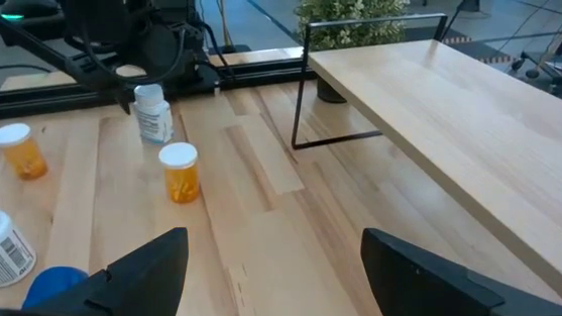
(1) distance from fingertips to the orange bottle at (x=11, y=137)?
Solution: 44 centimeters away.
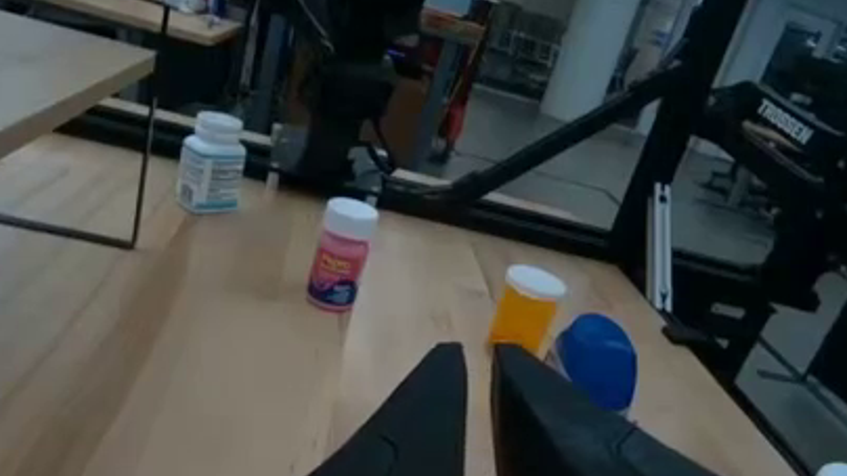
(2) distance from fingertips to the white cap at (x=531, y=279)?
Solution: 39 centimeters away.
